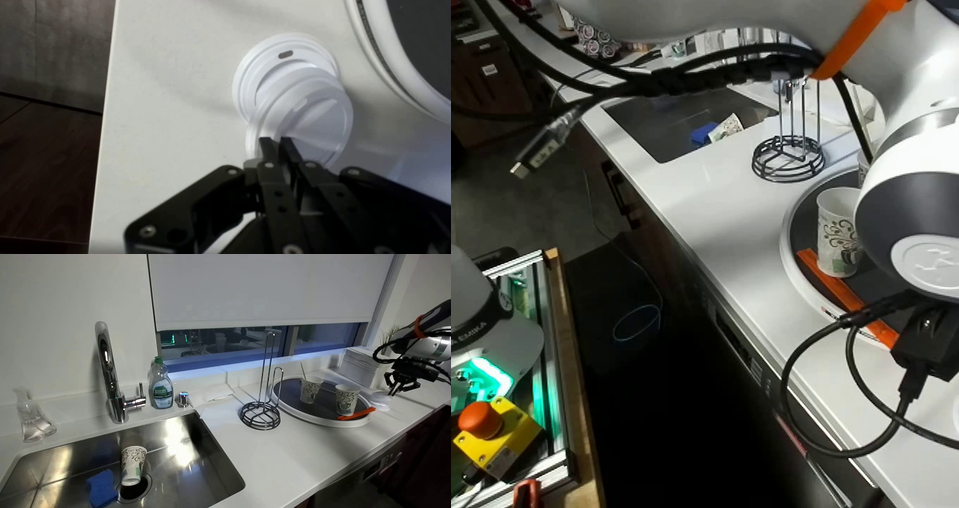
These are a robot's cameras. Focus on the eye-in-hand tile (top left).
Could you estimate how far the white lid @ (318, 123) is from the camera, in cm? 17.2 cm.
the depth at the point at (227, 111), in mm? 221 mm.
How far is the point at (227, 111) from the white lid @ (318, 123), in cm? 7.9 cm.
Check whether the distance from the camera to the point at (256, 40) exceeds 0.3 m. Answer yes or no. No.
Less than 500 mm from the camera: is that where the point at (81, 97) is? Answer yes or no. No.
